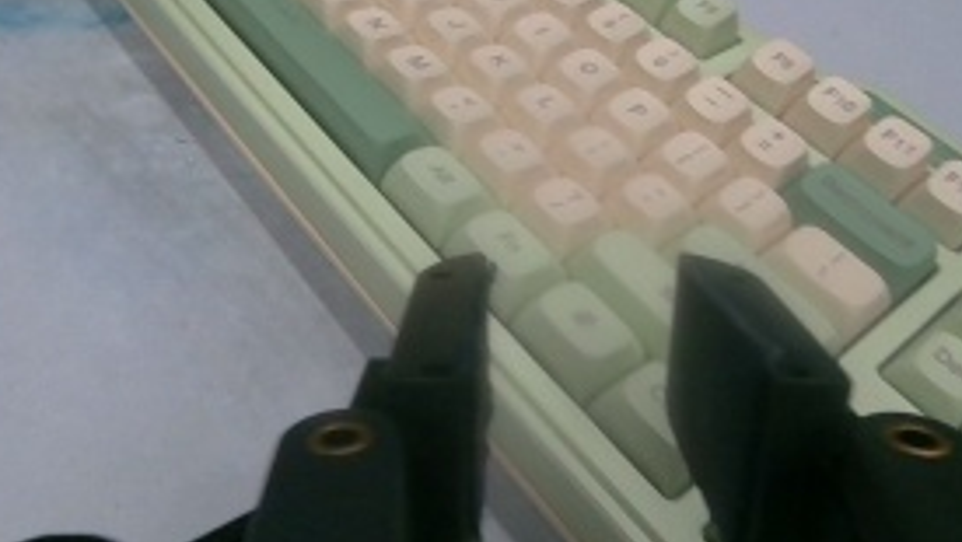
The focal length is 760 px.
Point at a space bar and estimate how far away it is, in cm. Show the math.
Location: (348, 99)
Edge pixels: (264, 62), (311, 15)
Size in the image = √((311 − 264)² + (62 − 15)²) = 66 px
True size ≈ 1.7 cm
Depth = focal length × true size ÷ size in the image = 760 × 1.7 ÷ 66 = 19.6 cm
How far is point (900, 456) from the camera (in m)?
0.071
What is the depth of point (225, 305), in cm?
17.1
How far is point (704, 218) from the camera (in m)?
0.178
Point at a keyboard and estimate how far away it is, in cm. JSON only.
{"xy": [481, 82], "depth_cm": 19.3}
